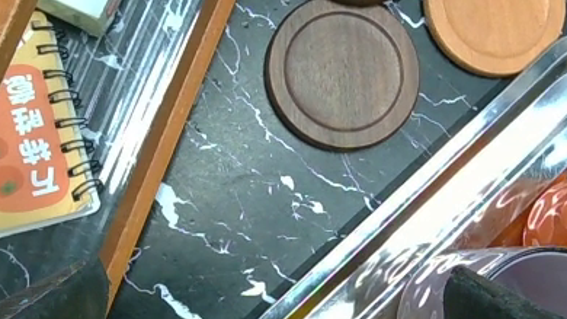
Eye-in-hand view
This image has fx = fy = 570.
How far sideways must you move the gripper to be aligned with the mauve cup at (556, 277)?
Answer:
0.13 meters to the right.
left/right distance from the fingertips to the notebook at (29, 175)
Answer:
0.12 meters to the left.
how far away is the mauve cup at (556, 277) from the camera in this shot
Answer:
0.26 meters.
